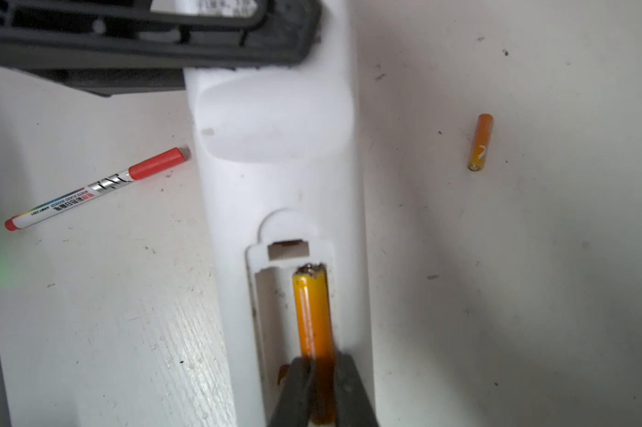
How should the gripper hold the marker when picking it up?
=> Gently, around the middle
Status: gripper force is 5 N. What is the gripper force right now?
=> The gripper force is 5 N.
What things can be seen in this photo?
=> Batteries, a marker, a white device, gripper fingers
In which direction and by how much should the end effector translate sideways to align with the red cap located at (158,164)?
=> About 12.7 cm left, I think.
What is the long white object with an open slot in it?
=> It looks like a white plastic device with an open battery compartment.
how do i move the hand so it points straight at the small orange cylindrical battery located at (313,319), left/right and up/down
=> About 0.2 cm left and 1.6 cm up.
